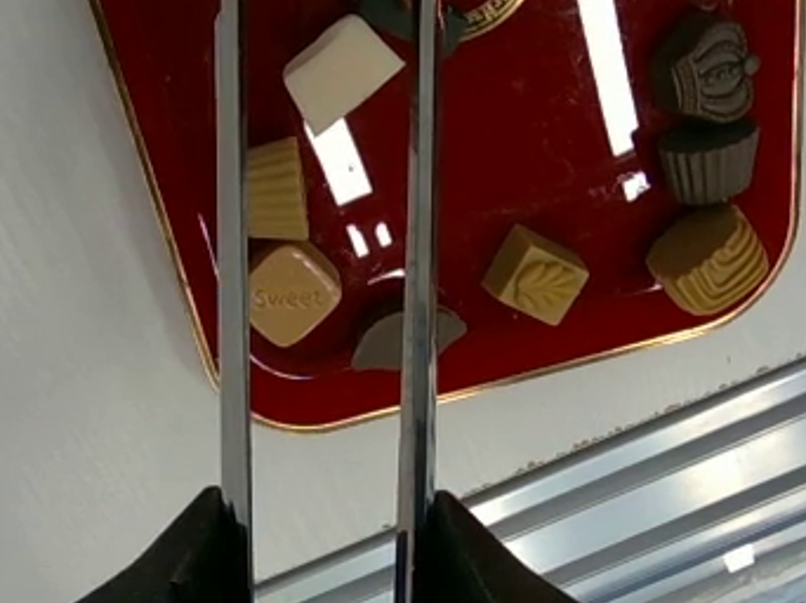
Q1. Tell me if the chocolate located at (x=703, y=69) is wider than 4 cm.
A1. No.

